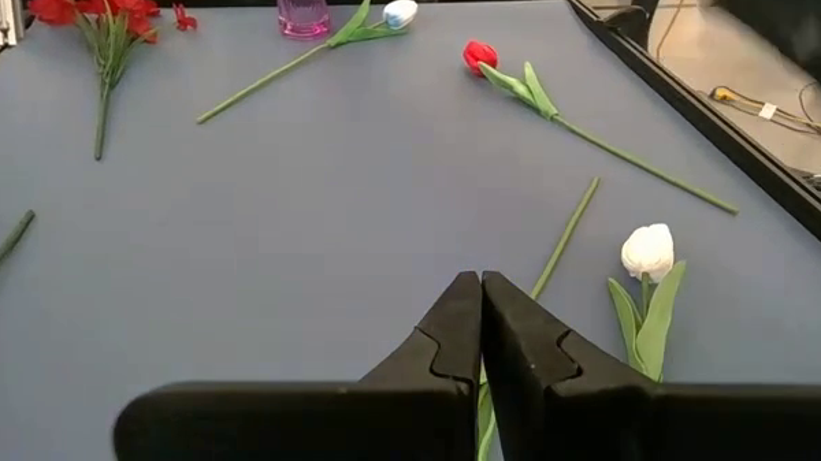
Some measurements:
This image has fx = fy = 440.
Query: Please report the distance between the fingertips and the red tulip located at (x=480, y=52). Roughly is fine.
Result: Roughly 18 in.
Query: The broad leaf located at (x=657, y=323) - up or down from the gripper axis in the wrist image?
Result: Down.
Query: Approach-axis distance from fingertips to the broad leaf located at (x=657, y=323), please. Roughly is fine.
Result: Roughly 5 in.
Query: Please say whether the broad leaf located at (x=657, y=323) lies to the right of the robot's hand. Return a boolean.
Result: True
